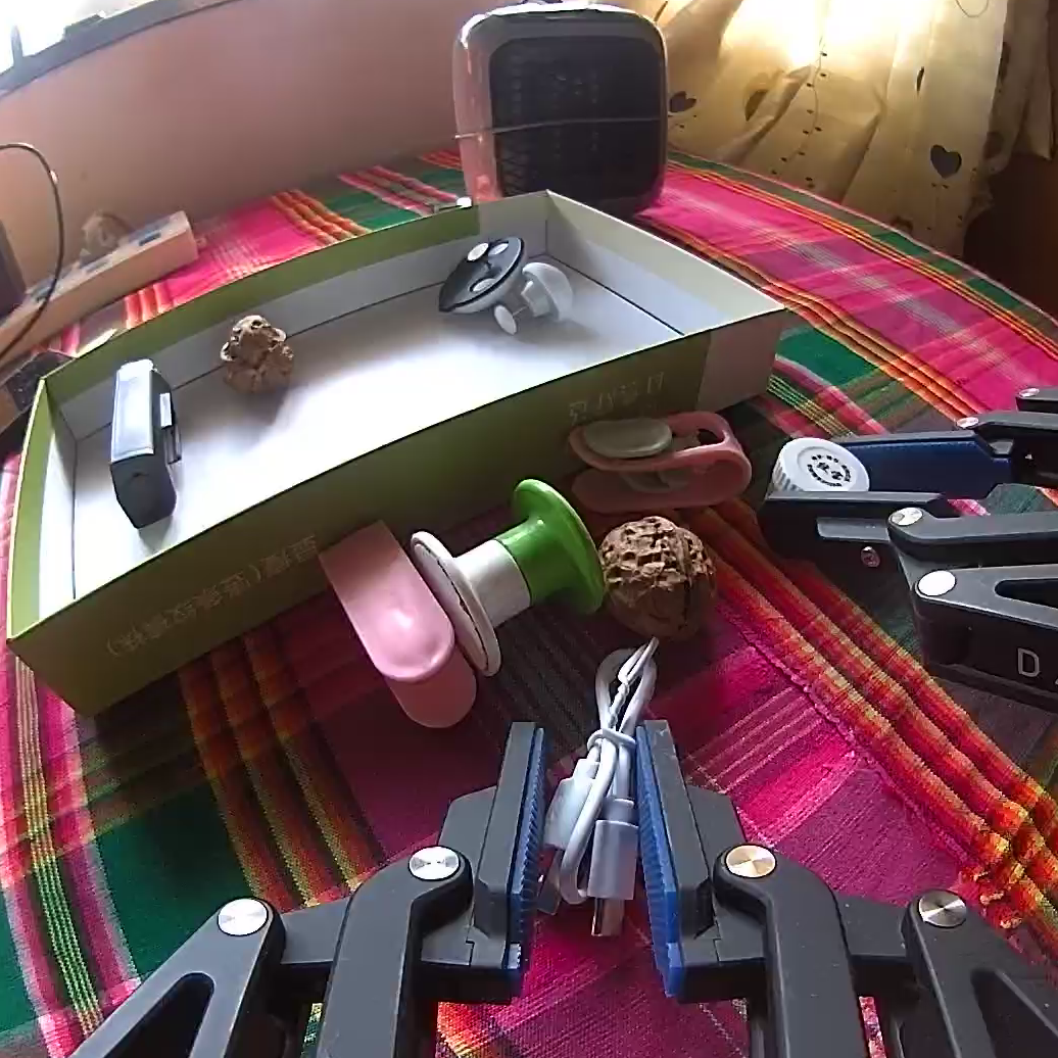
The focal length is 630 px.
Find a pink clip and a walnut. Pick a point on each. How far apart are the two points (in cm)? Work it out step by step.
Pink clip: pixel (407, 635), depth ≈ 11.7 cm
Walnut: pixel (657, 566), depth ≈ 13.3 cm
Gap in the image plane ≈ 5.1 cm
Depth gap = 13.3 − 11.7 = 1.6 cm
Total distance = √(gap in the image plane² + depth gap²) = √(5.1² + 1.6²) = 5.3 cm
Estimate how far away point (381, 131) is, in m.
0.44
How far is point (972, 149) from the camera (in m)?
0.59
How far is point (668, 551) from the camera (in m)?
0.14
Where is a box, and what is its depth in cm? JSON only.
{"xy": [362, 455], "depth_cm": 12.9}
